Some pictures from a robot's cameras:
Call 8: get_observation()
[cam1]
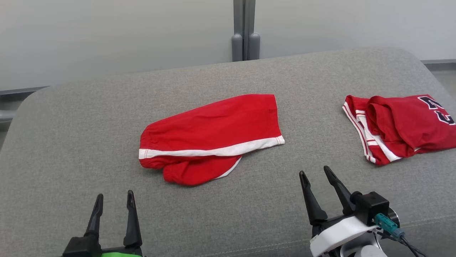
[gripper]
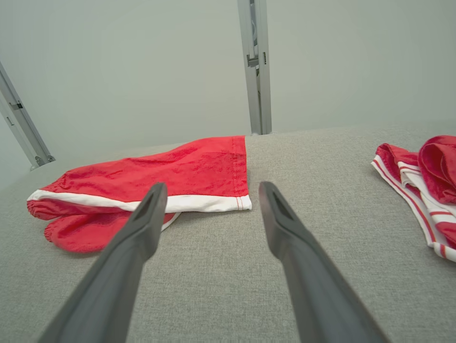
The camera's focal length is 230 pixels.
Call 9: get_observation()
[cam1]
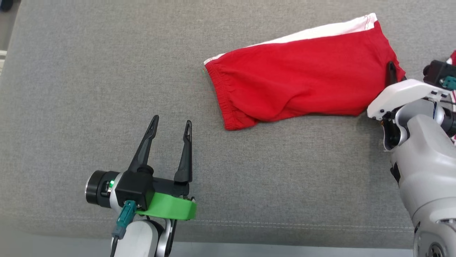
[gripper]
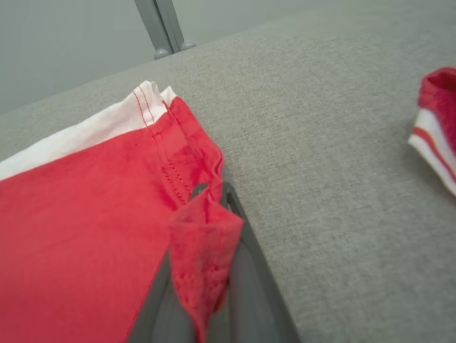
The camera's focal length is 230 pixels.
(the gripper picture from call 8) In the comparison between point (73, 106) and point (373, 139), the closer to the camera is point (373, 139).
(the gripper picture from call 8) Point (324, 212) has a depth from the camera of 0.282 metres.
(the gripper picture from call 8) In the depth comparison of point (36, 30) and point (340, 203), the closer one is point (340, 203).
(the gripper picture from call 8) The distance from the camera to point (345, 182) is 0.323 metres.
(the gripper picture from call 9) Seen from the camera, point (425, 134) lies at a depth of 0.104 metres.
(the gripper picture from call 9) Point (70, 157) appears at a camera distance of 0.147 metres.
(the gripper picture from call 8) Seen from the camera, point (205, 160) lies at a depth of 0.314 metres.
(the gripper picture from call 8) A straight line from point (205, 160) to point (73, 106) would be 0.887 metres long.
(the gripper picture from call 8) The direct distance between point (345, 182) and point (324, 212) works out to 0.068 metres.
